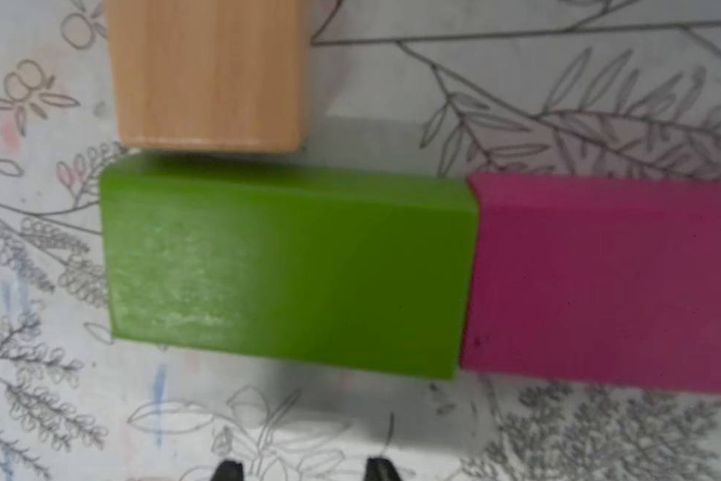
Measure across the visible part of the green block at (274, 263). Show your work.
Physical size ≈ 6.0 cm
Edges: (104, 248), (469, 281)
Size in pixels = sqrt((469 - 104)^2 + (281 - 248)^2) = 366 px
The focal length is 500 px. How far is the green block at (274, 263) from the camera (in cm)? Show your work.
Distance from the camera = focal length * physical size / size in pixels = 500 * 6.0 / 366 = 8.2 cm
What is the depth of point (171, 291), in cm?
8.5
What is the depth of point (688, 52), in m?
0.077
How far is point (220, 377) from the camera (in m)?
0.107
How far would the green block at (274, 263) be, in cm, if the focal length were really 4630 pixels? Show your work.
Distance from the camera = focal length * physical size / size in pixels = 4630 * 6.0 / 366 = 75.9 cm
